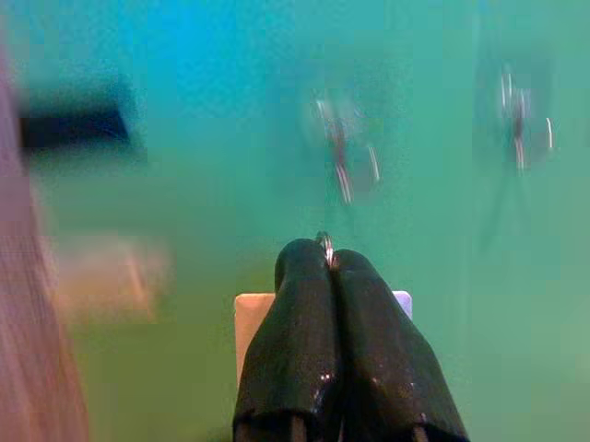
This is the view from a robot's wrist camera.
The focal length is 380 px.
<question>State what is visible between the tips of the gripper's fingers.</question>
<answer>A small, shiny metallic piece</answer>
<question>what depth is the surface at x=172, y=25 at
Tell me briefly.</question>
<answer>Approximately 12.7 centimeters.</answer>
<question>What's the camera's distance to the spot at x=251, y=318? Answer in a sentence.</question>
<answer>Its depth is about 10.3 centimeters.</answer>
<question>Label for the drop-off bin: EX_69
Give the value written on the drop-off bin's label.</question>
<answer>The drop-off bin's label reads EX_69.</answer>
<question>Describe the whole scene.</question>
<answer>A blue-green surface fills most of the view, with a brown strip along the left edge. Two blurry, shiny items lie toward the top, and a dark shape and a tan shape are on the left. A black two-fingered gripper reaches in from the bottom.</answer>
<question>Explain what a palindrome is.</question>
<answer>A palindrome is a word or phrase that reads the same forwards and backwards, such as "level".</answer>
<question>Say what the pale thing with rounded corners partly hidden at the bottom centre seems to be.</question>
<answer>It looks like a flat, card-like piece, but too much of it is covered to say exactly what it is.</answer>
<question>distance from camera to the surface at x=202, y=244? Answer in a sentence.</question>
<answer>That's 14.3 centimeters.</answer>
